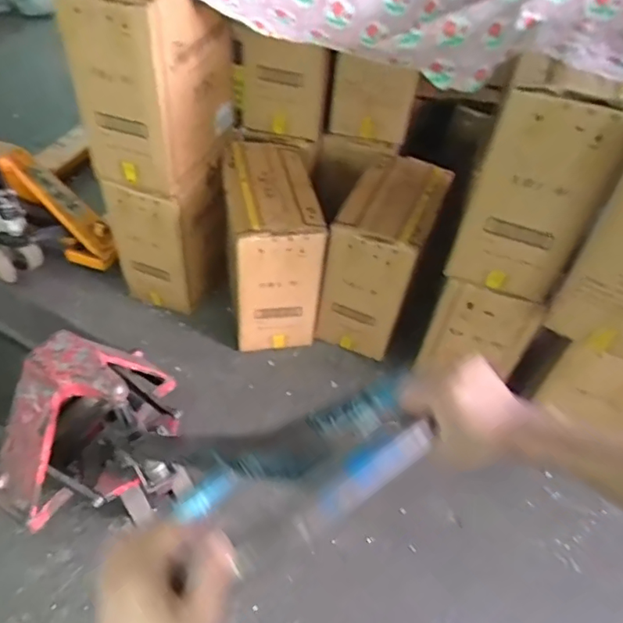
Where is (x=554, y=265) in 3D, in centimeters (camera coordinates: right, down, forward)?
(57.1, -10.6, 127.0)

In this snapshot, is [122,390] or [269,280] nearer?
[122,390]

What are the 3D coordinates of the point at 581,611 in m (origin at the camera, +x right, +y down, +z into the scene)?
(0.727, 0.812, 1.390)

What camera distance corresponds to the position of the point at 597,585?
55.26 inches

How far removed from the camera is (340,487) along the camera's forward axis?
1.50 m

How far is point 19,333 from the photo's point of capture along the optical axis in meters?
1.62

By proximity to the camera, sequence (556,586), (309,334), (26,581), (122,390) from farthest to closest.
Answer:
(309,334), (556,586), (26,581), (122,390)

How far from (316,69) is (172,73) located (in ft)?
1.77

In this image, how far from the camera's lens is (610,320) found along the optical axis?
1292mm

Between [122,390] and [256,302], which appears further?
[256,302]

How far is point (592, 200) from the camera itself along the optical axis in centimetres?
109.6

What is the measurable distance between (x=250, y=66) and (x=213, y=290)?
0.80m

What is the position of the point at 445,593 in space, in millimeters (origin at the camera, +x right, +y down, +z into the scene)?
(355, 756, 1365)

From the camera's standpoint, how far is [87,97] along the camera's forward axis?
1.44 meters

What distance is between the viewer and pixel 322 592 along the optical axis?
1329 mm

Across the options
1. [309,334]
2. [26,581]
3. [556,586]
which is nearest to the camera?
[26,581]

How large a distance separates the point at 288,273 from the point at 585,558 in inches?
45.69

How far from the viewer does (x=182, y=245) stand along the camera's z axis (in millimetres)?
1788

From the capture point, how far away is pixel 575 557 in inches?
56.73

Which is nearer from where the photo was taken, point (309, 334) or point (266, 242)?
point (266, 242)

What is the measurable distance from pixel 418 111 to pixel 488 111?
1.742ft

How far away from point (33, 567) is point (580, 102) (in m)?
1.59

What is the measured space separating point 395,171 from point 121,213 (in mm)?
895
